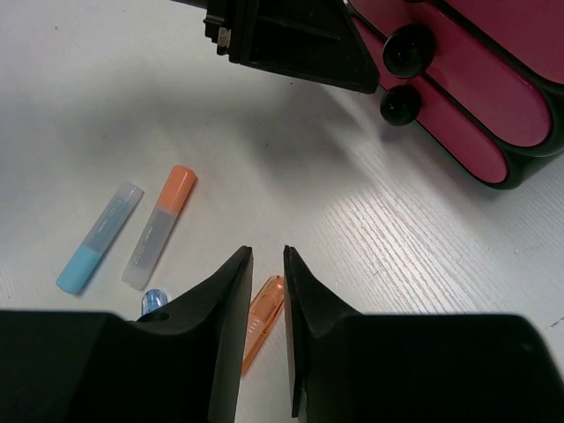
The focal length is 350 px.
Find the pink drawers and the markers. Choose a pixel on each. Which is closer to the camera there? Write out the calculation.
Pink drawers: pixel (476, 106), depth ≈ 20.6 cm
Markers: pixel (160, 225), depth ≈ 31.6 cm
Comparison: 20.6 < 31.6
Closer: pink drawers
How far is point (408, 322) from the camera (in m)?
0.034
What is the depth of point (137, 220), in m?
0.338
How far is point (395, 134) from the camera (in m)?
0.297
